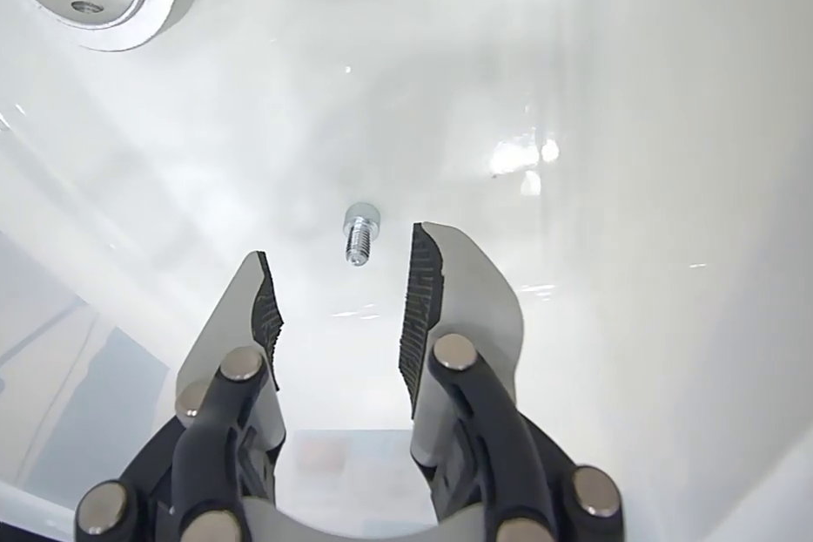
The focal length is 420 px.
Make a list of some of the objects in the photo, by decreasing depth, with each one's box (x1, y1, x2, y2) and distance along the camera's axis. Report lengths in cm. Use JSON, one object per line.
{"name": "silver metal screw", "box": [343, 203, 380, 267], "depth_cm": 14.7}
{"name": "silver metal screw", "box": [220, 345, 263, 382], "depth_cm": 8.6}
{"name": "silver metal screw", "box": [573, 466, 622, 518], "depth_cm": 6.8}
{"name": "silver metal screw", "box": [77, 481, 128, 535], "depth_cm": 6.6}

